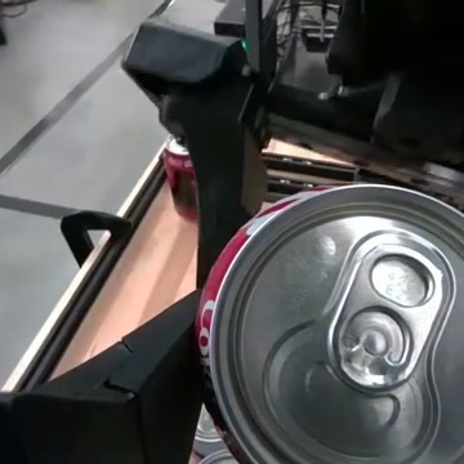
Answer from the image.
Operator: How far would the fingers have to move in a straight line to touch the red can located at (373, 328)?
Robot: roughly 35 millimeters
